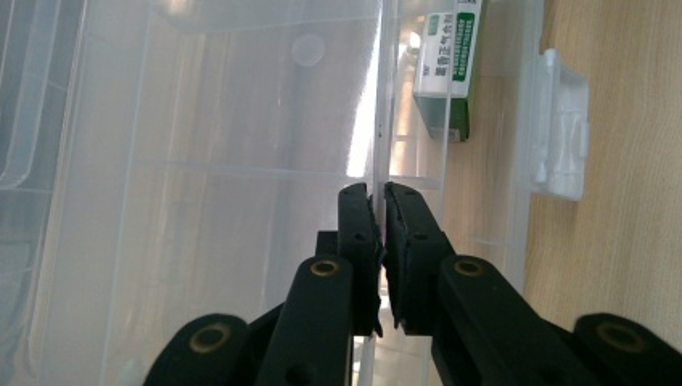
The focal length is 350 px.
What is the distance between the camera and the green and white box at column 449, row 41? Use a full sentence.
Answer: Along the camera's viewing axis, the green and white box at column 449, row 41 is 17.6 cm out.
